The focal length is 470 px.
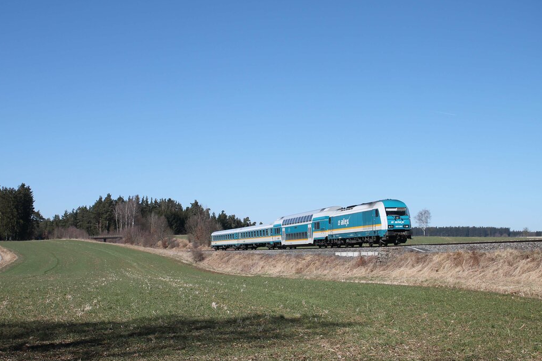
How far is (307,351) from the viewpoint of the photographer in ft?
32.3

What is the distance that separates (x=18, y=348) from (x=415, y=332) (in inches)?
352

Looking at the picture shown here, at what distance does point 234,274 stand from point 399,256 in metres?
18.0

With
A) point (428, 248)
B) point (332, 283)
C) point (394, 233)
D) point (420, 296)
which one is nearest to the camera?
point (420, 296)

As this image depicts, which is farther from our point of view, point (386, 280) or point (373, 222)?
point (373, 222)

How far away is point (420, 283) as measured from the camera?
23819 mm

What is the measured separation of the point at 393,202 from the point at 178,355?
3193cm

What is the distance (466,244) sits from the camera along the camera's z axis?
31527 millimetres

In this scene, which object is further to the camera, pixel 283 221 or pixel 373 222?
pixel 283 221

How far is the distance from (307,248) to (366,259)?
45.8ft

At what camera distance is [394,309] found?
50.0 feet

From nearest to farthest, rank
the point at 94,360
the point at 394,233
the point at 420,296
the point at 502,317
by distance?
the point at 94,360, the point at 502,317, the point at 420,296, the point at 394,233

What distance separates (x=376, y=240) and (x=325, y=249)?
4.37 metres

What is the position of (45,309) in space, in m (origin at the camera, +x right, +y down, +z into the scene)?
(-6.98, 4.01, 14.39)

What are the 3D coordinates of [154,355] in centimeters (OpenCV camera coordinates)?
(-230, 346, 921)

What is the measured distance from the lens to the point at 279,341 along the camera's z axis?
10780 mm

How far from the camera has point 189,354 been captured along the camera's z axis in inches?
369

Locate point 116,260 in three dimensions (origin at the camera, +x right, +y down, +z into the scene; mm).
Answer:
(-20835, 10862, 63287)

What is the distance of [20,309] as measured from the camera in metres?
14.4

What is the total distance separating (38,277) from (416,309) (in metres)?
29.0

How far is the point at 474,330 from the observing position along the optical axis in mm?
11734

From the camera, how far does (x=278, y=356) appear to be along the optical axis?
9.40 meters

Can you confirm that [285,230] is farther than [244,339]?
Yes
